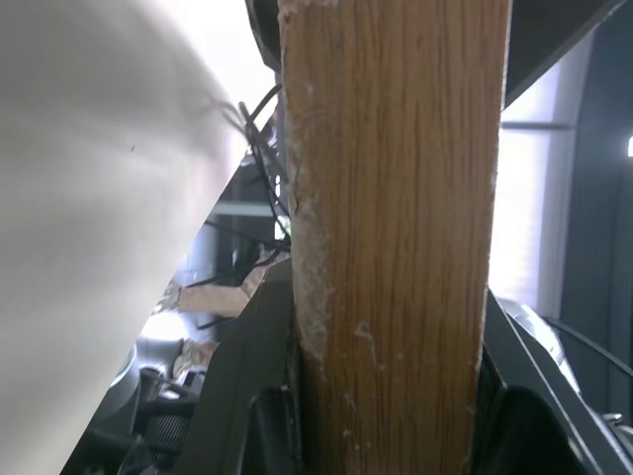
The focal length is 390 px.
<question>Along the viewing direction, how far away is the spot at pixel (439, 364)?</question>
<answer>2.4 in.</answer>
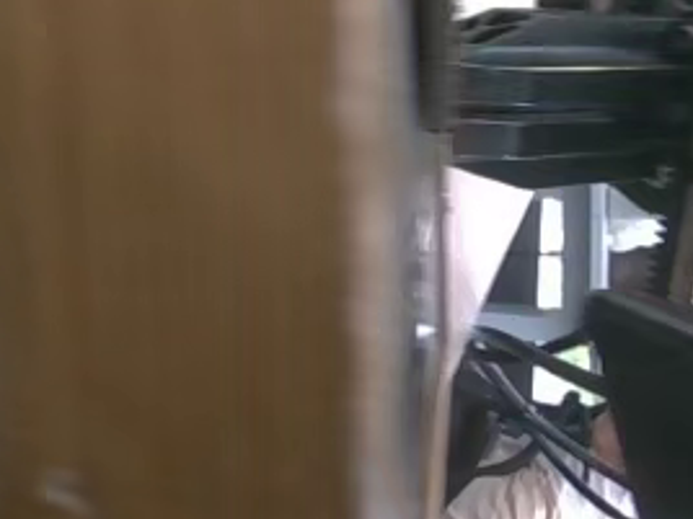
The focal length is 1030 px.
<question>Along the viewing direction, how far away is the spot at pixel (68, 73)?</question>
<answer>2.2 in.</answer>
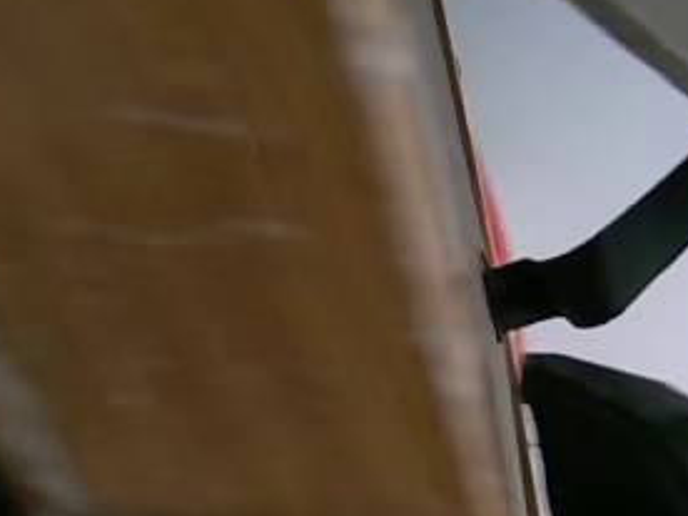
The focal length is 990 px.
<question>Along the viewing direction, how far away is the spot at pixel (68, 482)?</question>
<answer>2.3 in.</answer>
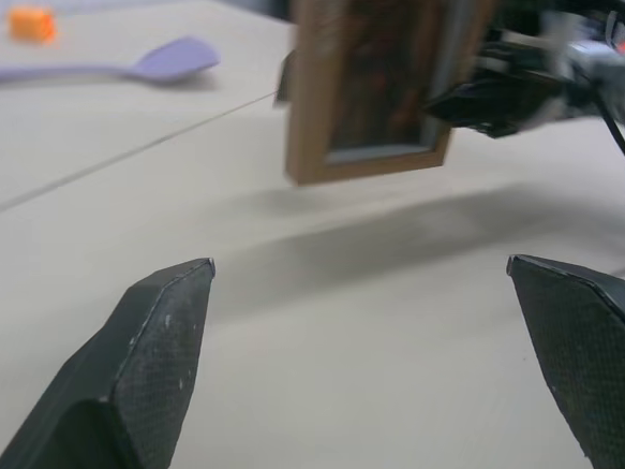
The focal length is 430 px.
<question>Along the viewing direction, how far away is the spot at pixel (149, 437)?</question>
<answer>2.5 in.</answer>
